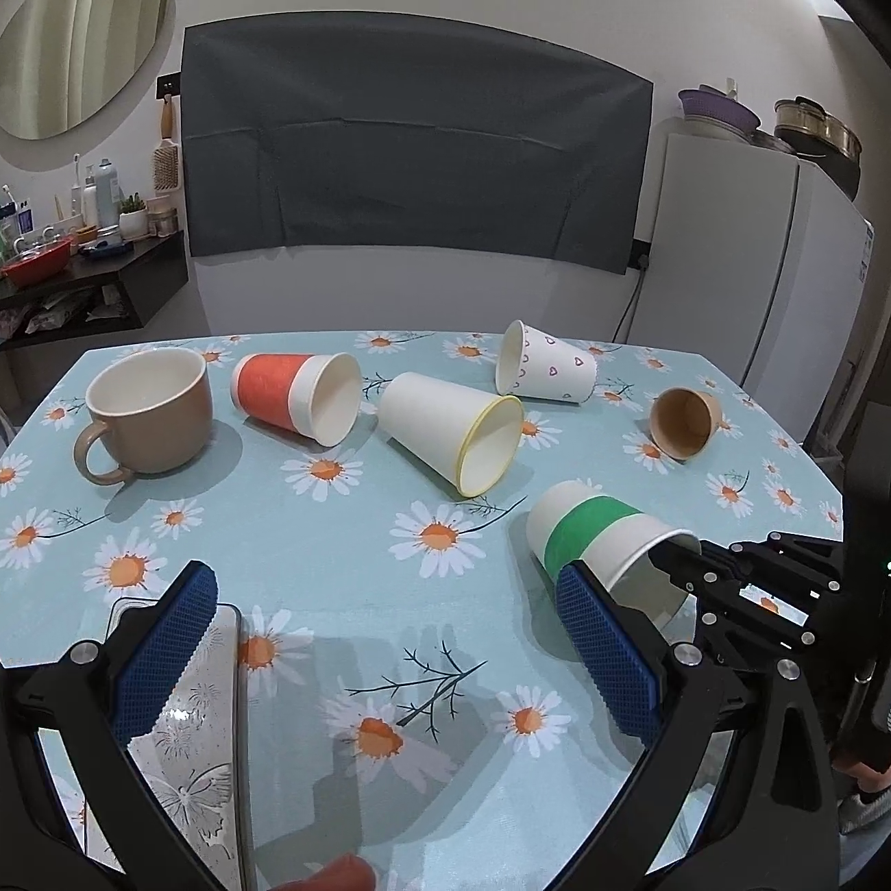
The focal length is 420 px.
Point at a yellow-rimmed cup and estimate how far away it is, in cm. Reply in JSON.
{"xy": [462, 431], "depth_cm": 26.3}
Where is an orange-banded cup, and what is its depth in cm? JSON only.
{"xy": [307, 394], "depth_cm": 29.0}
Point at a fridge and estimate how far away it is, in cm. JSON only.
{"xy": [718, 267], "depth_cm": 71.4}
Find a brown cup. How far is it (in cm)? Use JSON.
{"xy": [684, 422], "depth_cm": 37.1}
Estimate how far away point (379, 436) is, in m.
0.349
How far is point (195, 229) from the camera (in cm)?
85.2
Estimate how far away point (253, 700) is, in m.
0.175
